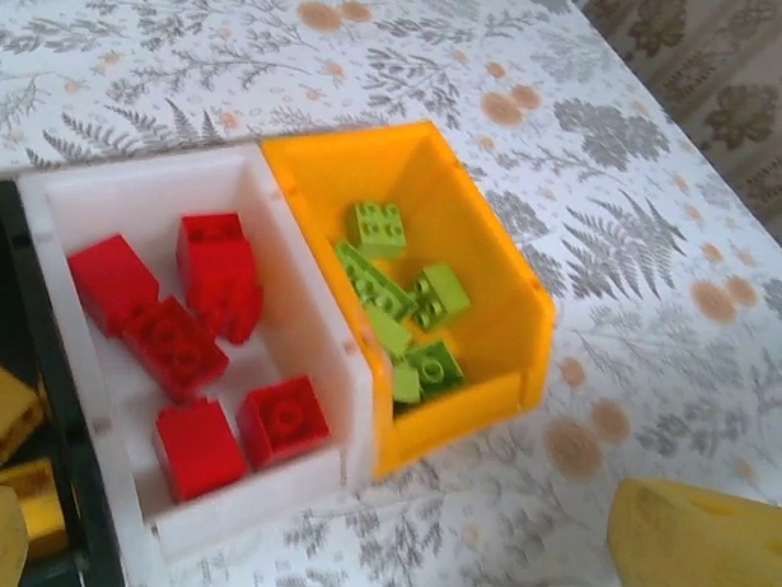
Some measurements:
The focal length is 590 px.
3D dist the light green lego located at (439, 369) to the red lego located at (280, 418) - 0.11 meters.
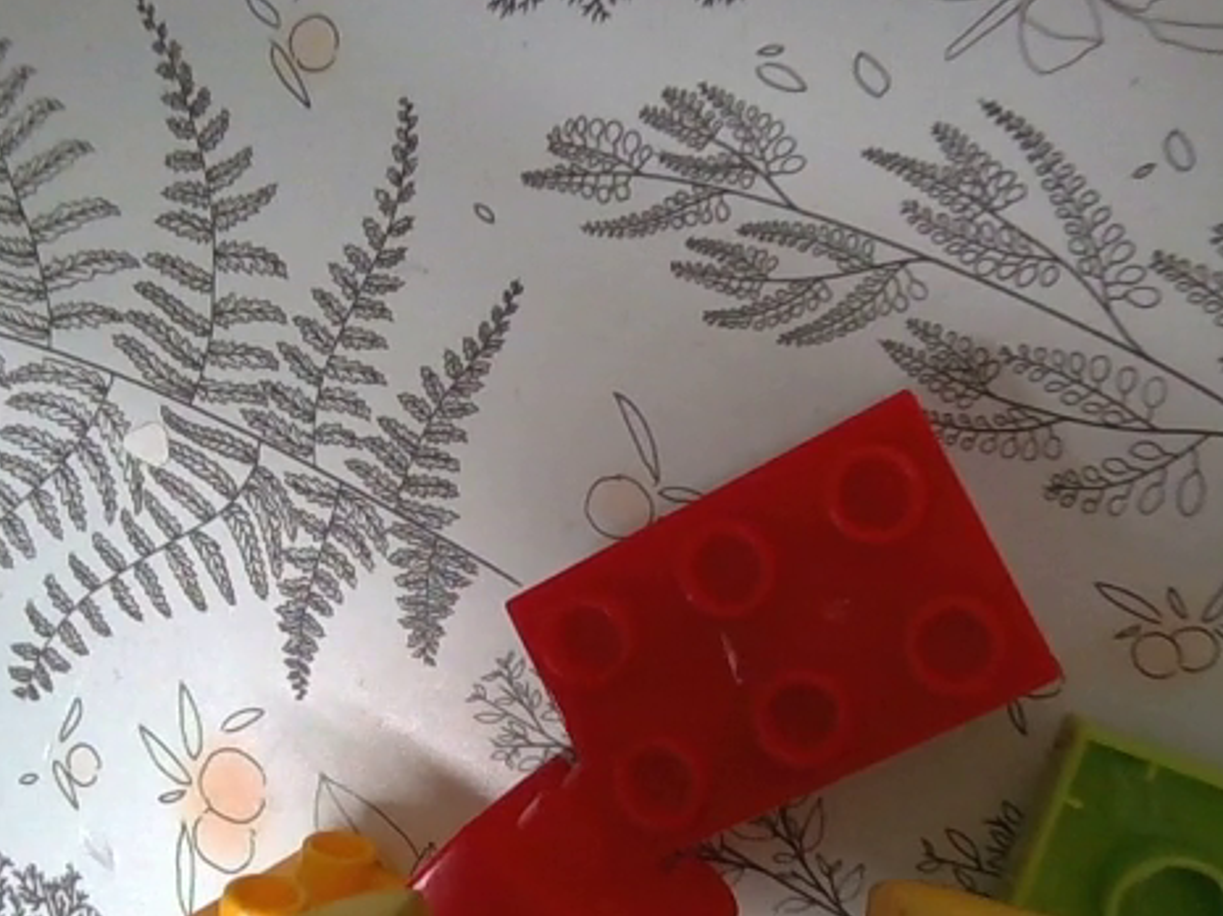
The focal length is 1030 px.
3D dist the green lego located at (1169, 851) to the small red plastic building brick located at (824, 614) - 0.04 meters.
